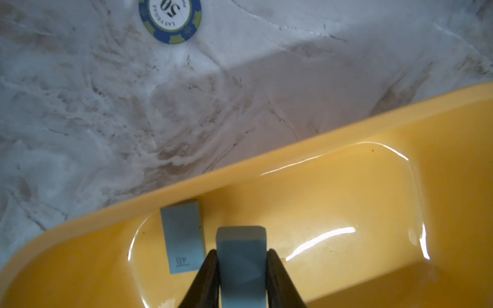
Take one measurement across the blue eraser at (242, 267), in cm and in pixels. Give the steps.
True span ≈ 2.3 cm
Edge pixels: (218, 267), (266, 267)
Apparent span = 266 − 218 = 48 px
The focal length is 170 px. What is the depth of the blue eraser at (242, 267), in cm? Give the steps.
Distance = focal length × true span / apparent span = 170 × 2.3 / 48 = 8.1 cm
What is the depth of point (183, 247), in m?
0.113
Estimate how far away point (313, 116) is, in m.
0.121
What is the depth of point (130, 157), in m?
0.120
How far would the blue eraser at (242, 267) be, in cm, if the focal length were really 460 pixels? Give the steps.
Distance = focal length × true span / apparent span = 460 × 2.3 / 48 = 22.0 cm
